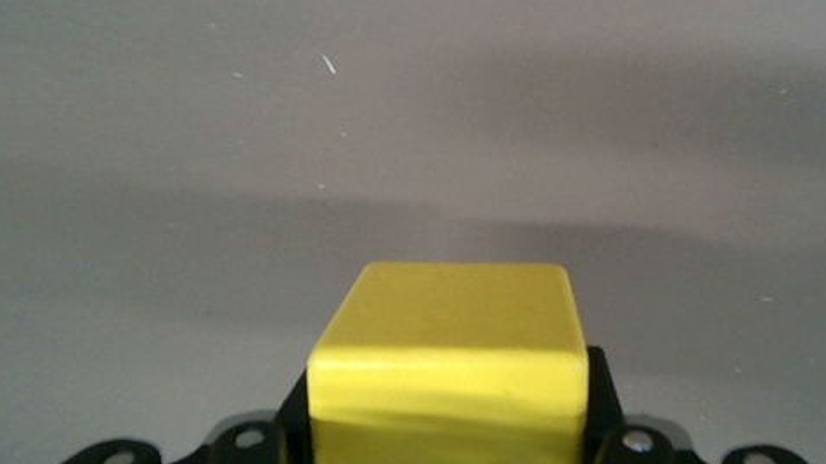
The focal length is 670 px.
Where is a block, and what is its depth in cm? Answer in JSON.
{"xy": [445, 374], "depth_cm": 11.8}
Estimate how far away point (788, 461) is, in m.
0.105
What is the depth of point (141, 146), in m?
0.228
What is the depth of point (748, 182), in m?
0.227
